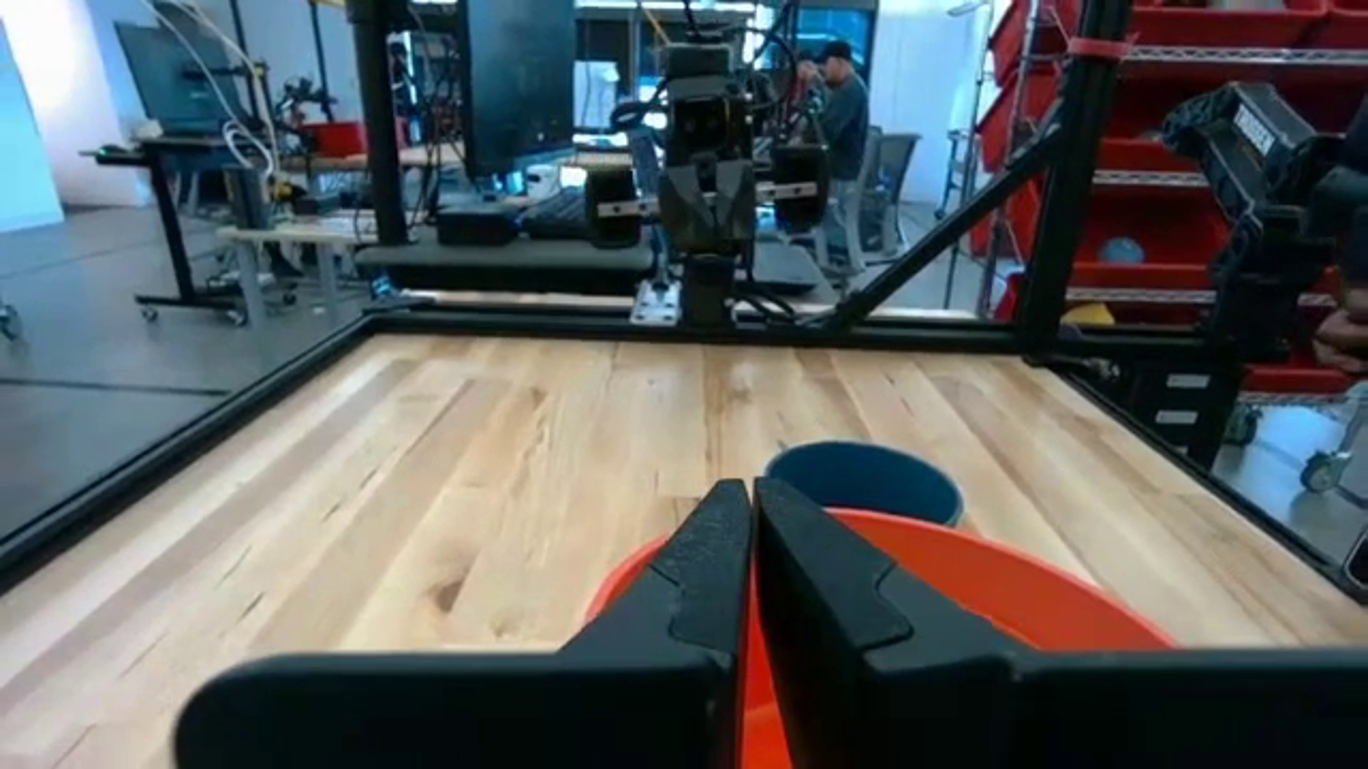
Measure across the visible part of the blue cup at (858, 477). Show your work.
True size ≈ 7.7 cm
Opposite edges: (771, 464), (959, 493)
Size in pixels = √((959 - 771)² + (493 - 464)²) = 190 px
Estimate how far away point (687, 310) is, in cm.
76.2
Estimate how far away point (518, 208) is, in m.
1.214
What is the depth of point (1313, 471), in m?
2.668
